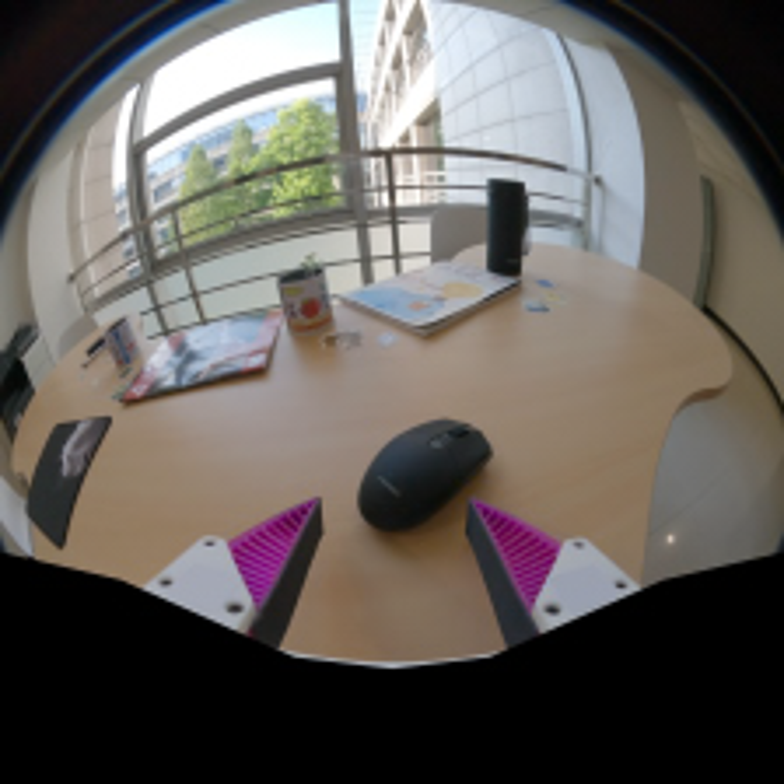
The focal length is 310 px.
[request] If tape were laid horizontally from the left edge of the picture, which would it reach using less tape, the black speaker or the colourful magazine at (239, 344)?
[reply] The colourful magazine
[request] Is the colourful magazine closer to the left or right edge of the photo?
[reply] Left
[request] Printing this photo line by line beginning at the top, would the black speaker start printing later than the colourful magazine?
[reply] No
